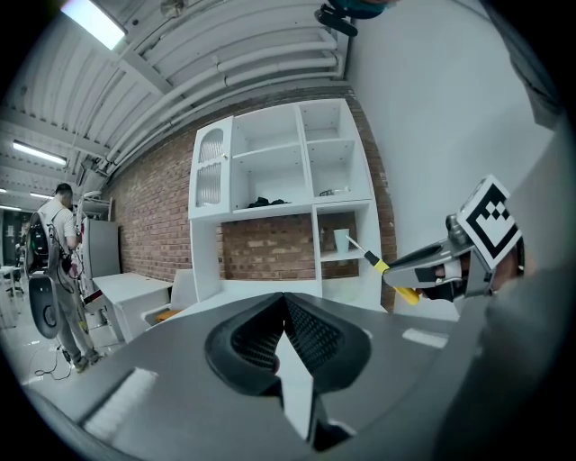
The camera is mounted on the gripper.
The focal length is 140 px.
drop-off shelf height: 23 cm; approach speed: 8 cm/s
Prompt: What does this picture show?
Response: A fisheye view from a gripper over a grey surface, with a white shelving unit against a brick wall, a hand-held gripper with a black-and-white marker at the right, and a person standing at the left.

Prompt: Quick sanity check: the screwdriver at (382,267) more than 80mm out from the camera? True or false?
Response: true

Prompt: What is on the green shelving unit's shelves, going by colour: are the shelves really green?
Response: No, the shelving unit is white.

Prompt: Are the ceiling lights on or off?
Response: They are on.

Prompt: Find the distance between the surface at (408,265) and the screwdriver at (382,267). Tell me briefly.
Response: Approximately 44mm.

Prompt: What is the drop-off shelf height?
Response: 23 cm

